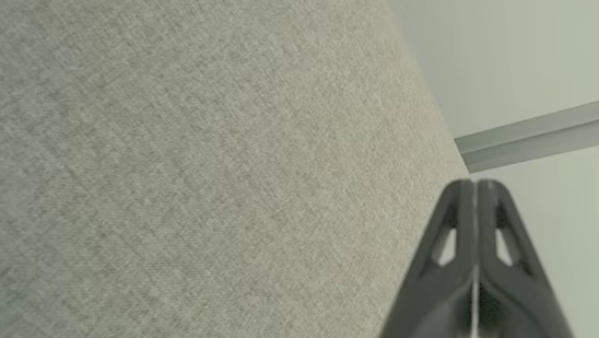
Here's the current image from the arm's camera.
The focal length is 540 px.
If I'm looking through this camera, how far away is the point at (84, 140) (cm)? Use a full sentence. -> Along the camera's viewing axis, the point at (84, 140) is 17.4cm out.
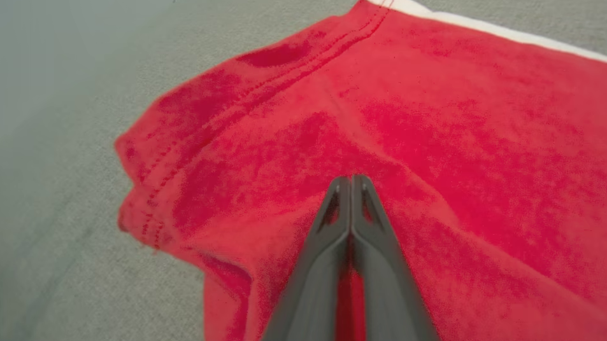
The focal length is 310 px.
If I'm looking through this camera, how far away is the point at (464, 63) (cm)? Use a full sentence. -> Along the camera's viewing axis, the point at (464, 63) is 17.7cm out.
